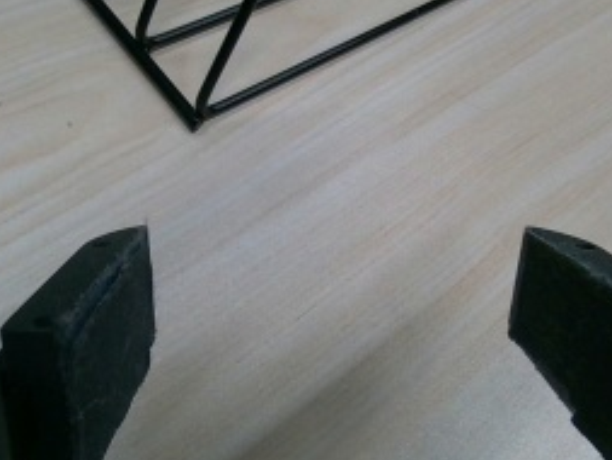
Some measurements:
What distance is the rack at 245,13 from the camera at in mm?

141 mm

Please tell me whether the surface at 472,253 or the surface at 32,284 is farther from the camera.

the surface at 472,253

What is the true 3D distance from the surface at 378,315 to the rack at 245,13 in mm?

89 mm

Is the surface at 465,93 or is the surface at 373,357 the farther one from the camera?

the surface at 465,93

